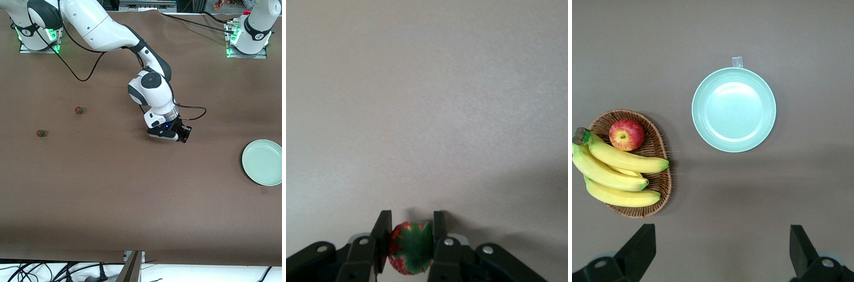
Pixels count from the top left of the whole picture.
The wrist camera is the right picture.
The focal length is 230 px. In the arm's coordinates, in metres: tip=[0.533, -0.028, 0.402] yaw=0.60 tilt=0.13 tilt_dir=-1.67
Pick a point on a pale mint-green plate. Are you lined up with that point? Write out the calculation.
Pale mint-green plate: at (733, 109)
Where the gripper would land: (746, 139)
Error right in the image ≈ -0.030 m
Error up in the image ≈ 0.071 m
Image right, in the arm's axes = (cos(yaw), sin(yaw)) = (cos(0.60), sin(0.60)) = (0.825, 0.565)
Image up, in the arm's axes = (-sin(yaw), cos(yaw)) = (-0.565, 0.825)
Move = error right · image right + error up · image up = -0.030 · (0.825, 0.565) + 0.071 · (-0.565, 0.825) = (-0.065, 0.042) m
New position = tip + move = (0.533, -0.028) + (-0.065, 0.042) = (0.468, 0.014) m
Length of the move = √((-0.065)² + 0.042²) = 0.077 m
Lined up (within 0.02 m)? 0.077 ≥ 0.02, so no
